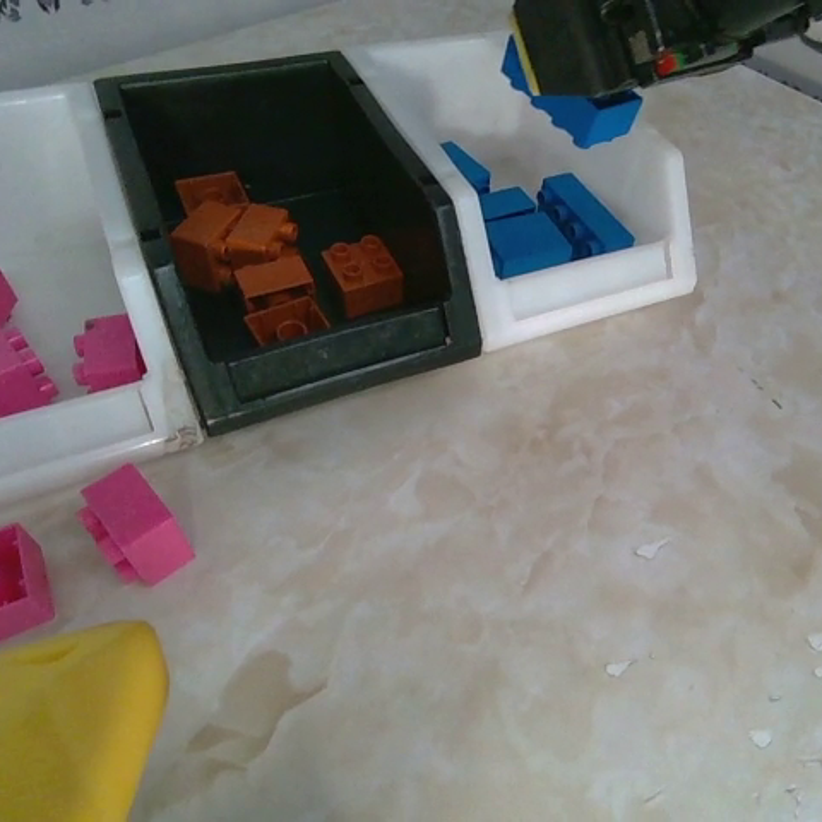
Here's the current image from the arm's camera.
If the arm reached for the image centre instead of the blue lego at column 586, row 223, which way would it be off from the blue lego at column 586, row 223, right or left? Answer: left
To keep the pink lego at column 134, row 530 in the shot while discarding one half, right or left, which half goes? Answer: right
If a laser pointer's dot moved from the pink lego at column 134, row 530 to the blue lego at column 586, row 223 on a screen displaying this picture, would it travel right or left? Answer: right
If the pink brick at column 4, row 372 gets towed away from the middle of the image, which side goes first, right or left? Answer: left
If the left arm grips the black container at column 297, row 124 across its width and the right arm grips the pink lego at column 134, row 530 the same way, which arm's gripper is open wider, left arm or right arm? Answer: left arm
